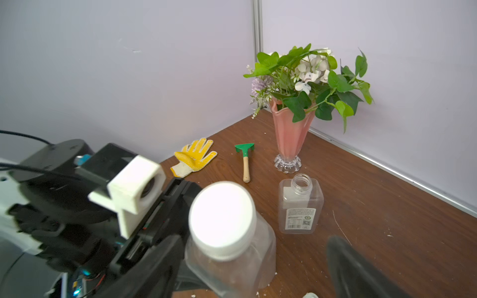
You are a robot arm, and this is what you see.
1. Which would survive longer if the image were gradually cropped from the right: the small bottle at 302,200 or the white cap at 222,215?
The white cap
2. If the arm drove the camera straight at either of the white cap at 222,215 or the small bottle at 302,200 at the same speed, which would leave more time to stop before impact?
The small bottle
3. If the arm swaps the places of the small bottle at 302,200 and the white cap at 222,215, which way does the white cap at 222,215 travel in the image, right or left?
Right
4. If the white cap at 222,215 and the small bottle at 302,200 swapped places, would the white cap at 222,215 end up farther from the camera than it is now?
Yes
